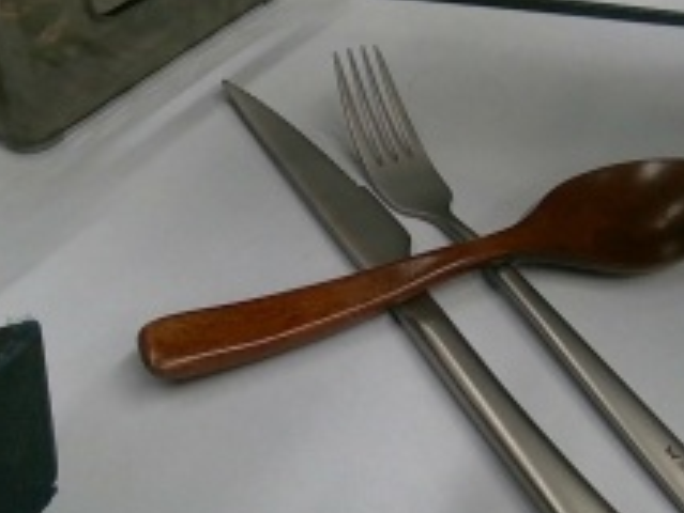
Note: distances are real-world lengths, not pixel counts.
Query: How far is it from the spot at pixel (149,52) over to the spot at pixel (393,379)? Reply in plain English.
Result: Straight-line distance, the spot at pixel (149,52) to the spot at pixel (393,379): 0.153 m.
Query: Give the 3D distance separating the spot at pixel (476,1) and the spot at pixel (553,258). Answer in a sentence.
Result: The spot at pixel (553,258) lies at a distance from the spot at pixel (476,1) of about 0.175 m.
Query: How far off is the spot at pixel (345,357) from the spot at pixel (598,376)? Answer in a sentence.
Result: The straight-line distance between the spot at pixel (598,376) and the spot at pixel (345,357) is 0.064 m.
